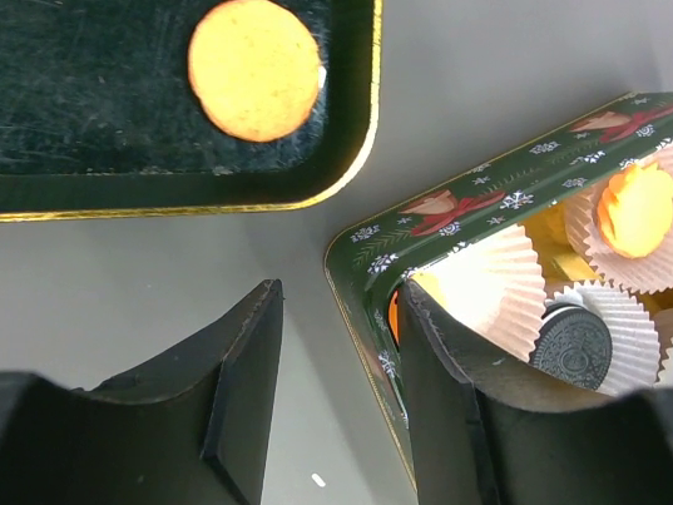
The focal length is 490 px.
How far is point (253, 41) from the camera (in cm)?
15.1
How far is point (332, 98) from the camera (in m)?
0.17
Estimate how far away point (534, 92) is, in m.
0.20
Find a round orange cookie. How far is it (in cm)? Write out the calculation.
Position in the image: (255, 58)
Endpoints: (188, 70), (318, 70)
Apparent size = 318 − 188 = 130 px
Actual size ≈ 4.1 cm
Distance from the camera = focal length × actual size / apparent size = 490 × 4.1 / 130 = 15.5 cm
